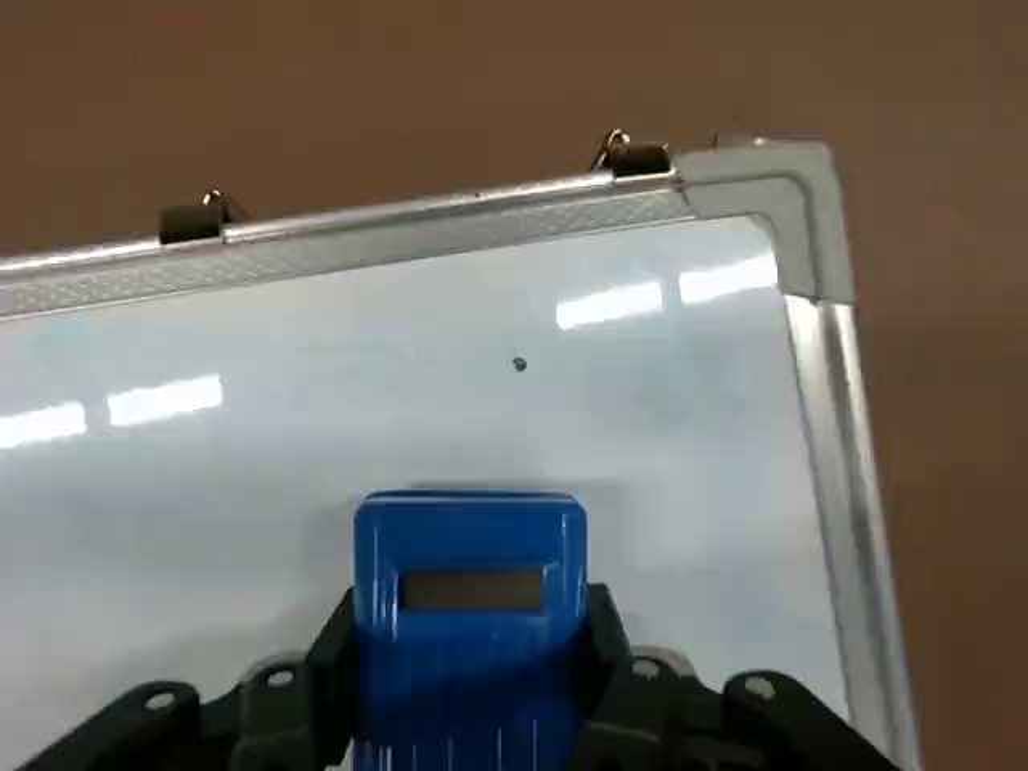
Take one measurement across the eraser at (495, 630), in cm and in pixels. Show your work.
Actual span ≈ 4.6 cm
Edges: (358, 630), (579, 630)
Apparent span = 579 − 358 = 221 px
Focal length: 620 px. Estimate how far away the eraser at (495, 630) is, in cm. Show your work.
Distance from the camera = focal length × actual span / apparent span = 620 × 4.6 / 221 = 12.9 cm
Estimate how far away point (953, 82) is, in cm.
18.9
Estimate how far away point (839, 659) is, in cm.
17.6
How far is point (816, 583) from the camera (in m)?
0.175
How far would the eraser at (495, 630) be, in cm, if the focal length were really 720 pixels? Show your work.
Distance from the camera = focal length × actual span / apparent span = 720 × 4.6 / 221 = 15.0 cm
